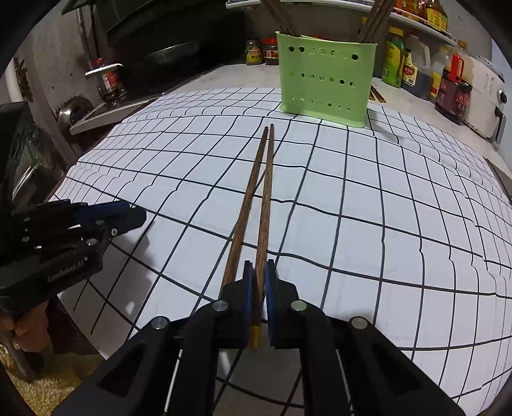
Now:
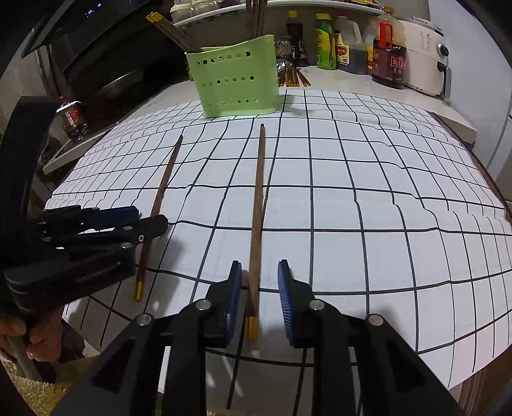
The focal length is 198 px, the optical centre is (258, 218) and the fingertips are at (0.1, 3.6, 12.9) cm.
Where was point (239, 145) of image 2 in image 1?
[336, 159]
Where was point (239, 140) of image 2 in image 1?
[335, 154]
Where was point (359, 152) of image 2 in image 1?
[447, 201]
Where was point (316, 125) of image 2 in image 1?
[410, 158]
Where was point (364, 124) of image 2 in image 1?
[446, 167]
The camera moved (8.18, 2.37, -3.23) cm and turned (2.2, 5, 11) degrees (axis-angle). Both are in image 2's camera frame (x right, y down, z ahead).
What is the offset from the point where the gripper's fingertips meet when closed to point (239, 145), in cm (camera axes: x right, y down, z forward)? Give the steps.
Match in image 1: (336, 159)
Lens distortion: too large to triangulate
Depth ≈ 23.9 cm
Right of the camera ≈ -2.5 cm
Down from the camera ≈ -9.4 cm
From the fingertips = (right, down, depth) − fingertips = (-2.5, -9.4, 23.9) − (0.1, 3.6, 12.9) = (-2.6, -13.0, 11.0) cm
Would closing now pinch that exact spot? no
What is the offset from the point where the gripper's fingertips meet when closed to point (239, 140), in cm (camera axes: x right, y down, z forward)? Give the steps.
Match in image 1: (335, 154)
Lens distortion: too large to triangulate
Depth ≈ 24.5 cm
Right of the camera ≈ -2.5 cm
Down from the camera ≈ -10.3 cm
From the fingertips = (right, down, depth) − fingertips = (-2.5, -10.3, 24.5) − (0.1, 3.6, 12.9) = (-2.6, -13.9, 11.6) cm
Would closing now pinch that exact spot? no
